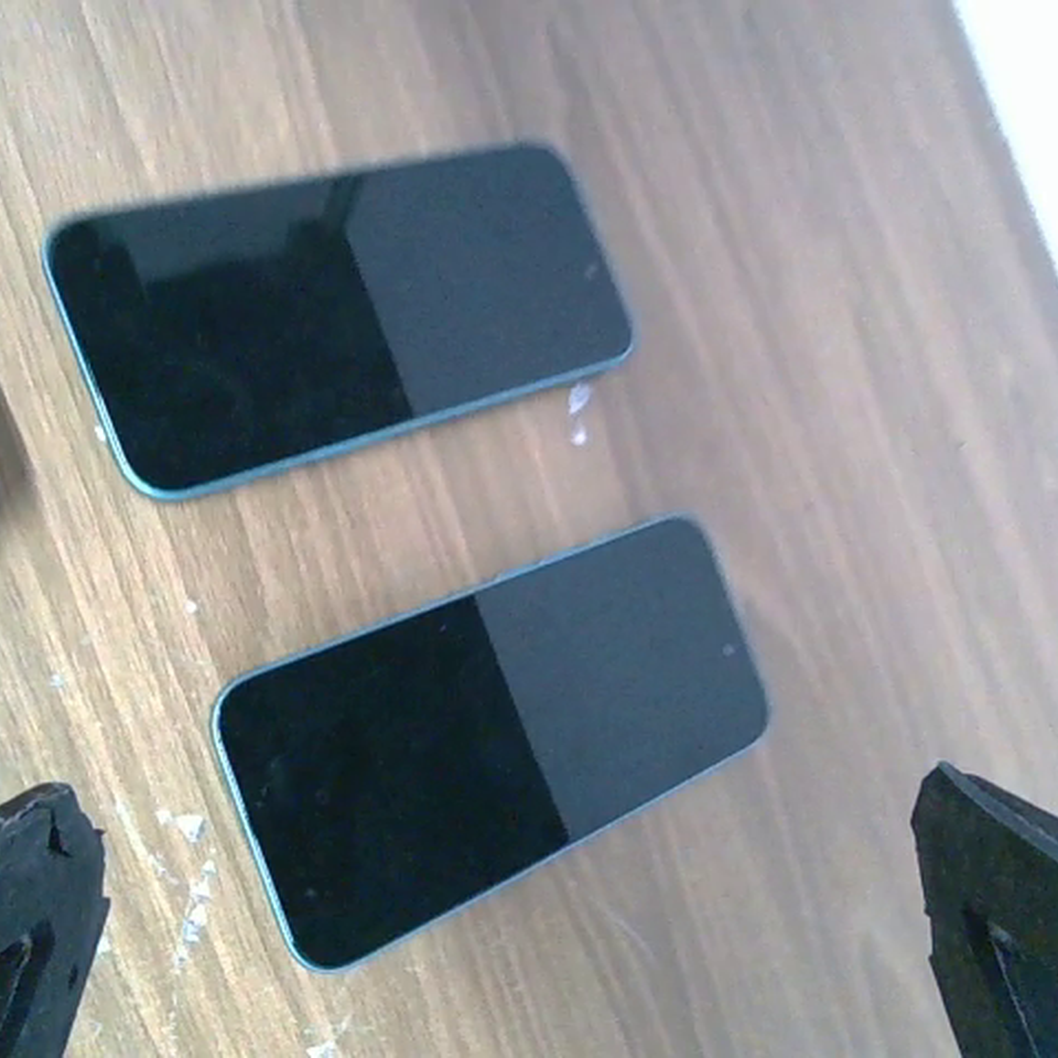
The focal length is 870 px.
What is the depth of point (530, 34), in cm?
27.0
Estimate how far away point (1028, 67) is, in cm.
38.3
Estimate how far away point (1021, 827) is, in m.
0.077
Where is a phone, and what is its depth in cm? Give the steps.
Pixel: (267, 329)
Endpoints: (303, 182), (380, 437)
Size in pixels = √((380 - 303)² + (437 - 182)²) = 266 px
Real size ≈ 7.0 cm
Distance = focal length × real size / size in pixels = 870 × 7.0 / 266 = 22.9 cm
